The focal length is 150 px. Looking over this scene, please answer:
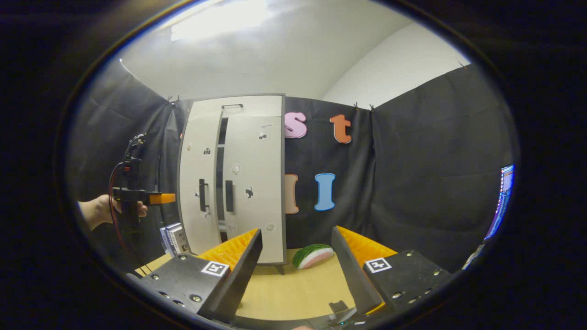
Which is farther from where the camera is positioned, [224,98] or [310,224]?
[310,224]

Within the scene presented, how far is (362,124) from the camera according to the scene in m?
1.183

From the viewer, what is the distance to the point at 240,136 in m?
0.625

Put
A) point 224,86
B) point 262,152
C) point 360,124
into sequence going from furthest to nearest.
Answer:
point 224,86, point 360,124, point 262,152

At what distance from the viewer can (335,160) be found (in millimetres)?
1094

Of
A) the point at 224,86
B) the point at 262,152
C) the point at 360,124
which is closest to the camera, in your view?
the point at 262,152

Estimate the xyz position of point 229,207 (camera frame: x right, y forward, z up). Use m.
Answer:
(-0.271, 0.552, -0.185)

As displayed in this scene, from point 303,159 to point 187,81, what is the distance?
2.715 m

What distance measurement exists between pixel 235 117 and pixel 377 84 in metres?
1.591

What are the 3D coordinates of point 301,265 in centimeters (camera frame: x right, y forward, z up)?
(4.4, 68.8, -64.6)

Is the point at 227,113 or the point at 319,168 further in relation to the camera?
the point at 319,168

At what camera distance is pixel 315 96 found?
110.95 inches

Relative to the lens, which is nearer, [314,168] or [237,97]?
[237,97]

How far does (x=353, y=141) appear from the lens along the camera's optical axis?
1.138 metres

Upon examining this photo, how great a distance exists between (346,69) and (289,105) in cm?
180.5

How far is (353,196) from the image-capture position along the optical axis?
1069mm

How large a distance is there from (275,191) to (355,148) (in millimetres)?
840

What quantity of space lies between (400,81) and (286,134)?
1292mm

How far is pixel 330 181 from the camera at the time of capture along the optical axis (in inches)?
42.04

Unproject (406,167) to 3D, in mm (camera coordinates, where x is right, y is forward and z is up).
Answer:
(790, 813, 3)

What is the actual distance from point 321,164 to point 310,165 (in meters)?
0.086

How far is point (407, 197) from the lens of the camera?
764 mm

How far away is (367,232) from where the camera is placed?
105.2 cm
